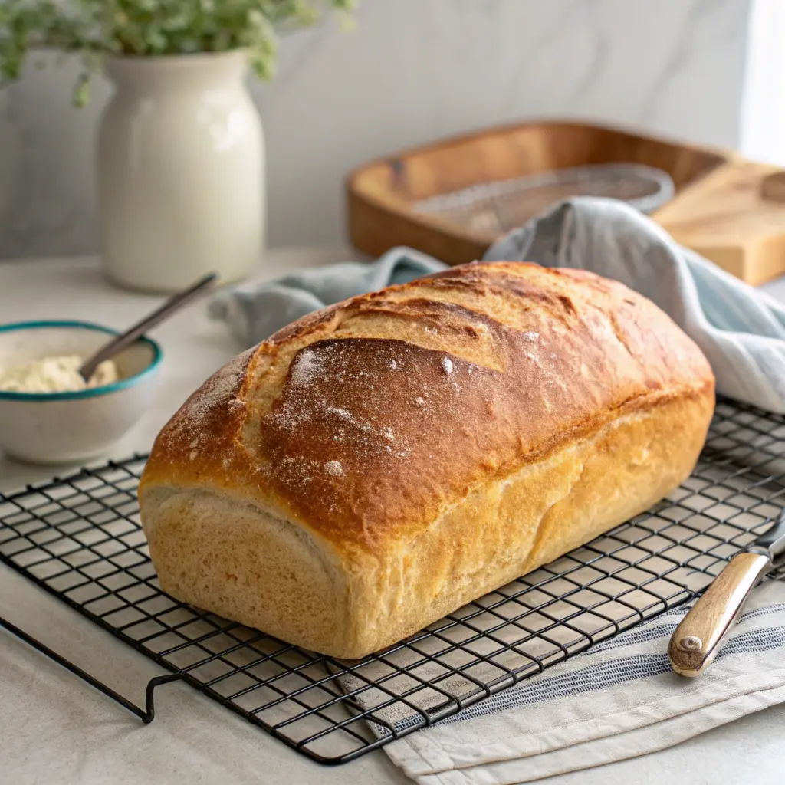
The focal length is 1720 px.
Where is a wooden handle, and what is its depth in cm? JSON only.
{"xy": [715, 615], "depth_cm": 69.2}
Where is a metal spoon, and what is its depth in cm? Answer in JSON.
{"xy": [147, 324], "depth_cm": 85.8}
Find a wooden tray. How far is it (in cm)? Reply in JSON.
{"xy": [494, 162], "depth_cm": 121.9}
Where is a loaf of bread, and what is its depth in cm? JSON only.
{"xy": [422, 451], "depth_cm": 69.9}
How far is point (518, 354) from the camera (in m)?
0.747
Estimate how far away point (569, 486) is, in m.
0.748
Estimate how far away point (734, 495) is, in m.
0.795
